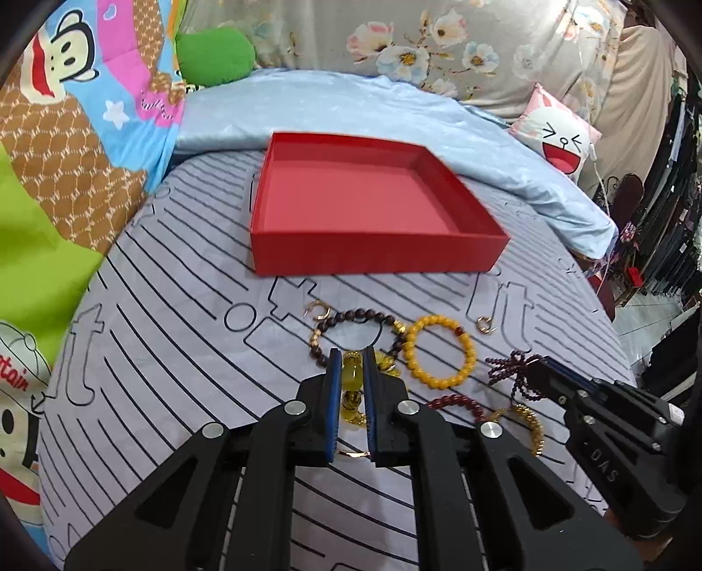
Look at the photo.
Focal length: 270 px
[request] The pale blue quilt near column 333, row 105 and the laughing-face pillow near column 560, row 140: distance (cm)?
[reply] 93.4cm
[request] The spot at pixel column 405, row 326 and the grey sheet near column 175, row 351: distance (cm)?
[reply] 17.6cm
[request] The spot at pixel column 545, row 207 and the spot at pixel column 416, row 426: distance (cm)?
[reply] 62.9cm
